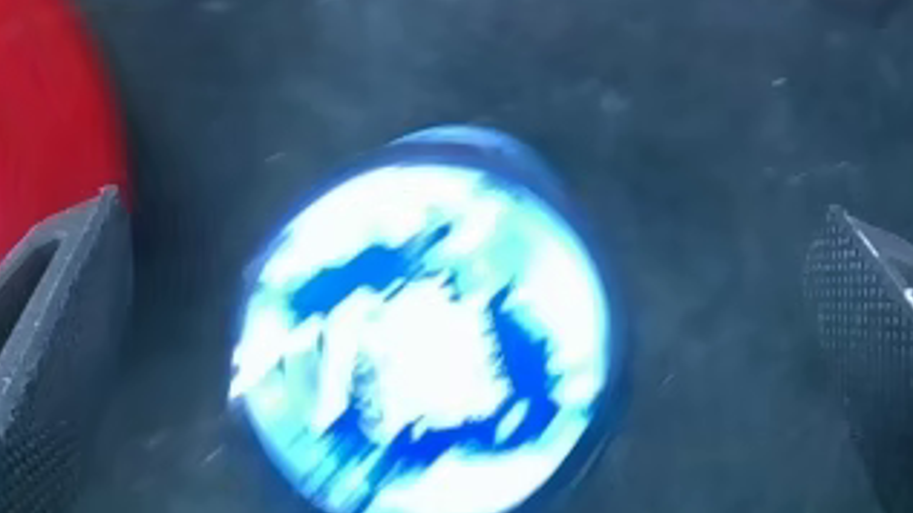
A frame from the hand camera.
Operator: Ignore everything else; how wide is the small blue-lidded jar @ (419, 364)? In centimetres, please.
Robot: Roughly 4.2 cm
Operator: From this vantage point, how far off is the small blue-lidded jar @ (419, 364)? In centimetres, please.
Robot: Roughly 10.2 cm
